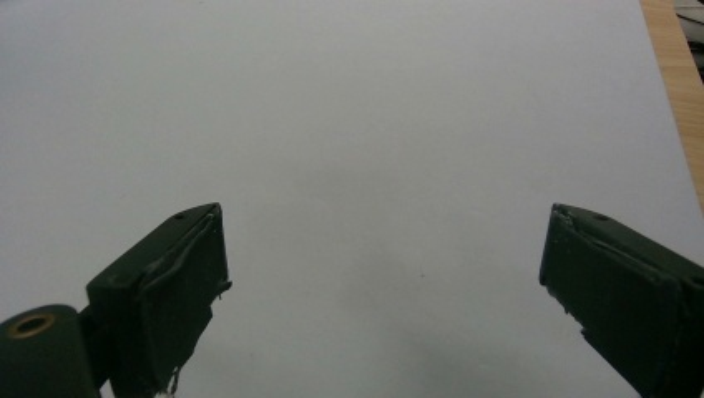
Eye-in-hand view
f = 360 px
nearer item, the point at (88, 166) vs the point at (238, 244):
The point at (238, 244)
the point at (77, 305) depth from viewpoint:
152 millimetres
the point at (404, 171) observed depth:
192 millimetres
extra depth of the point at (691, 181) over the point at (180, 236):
108 millimetres
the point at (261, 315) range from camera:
148 millimetres
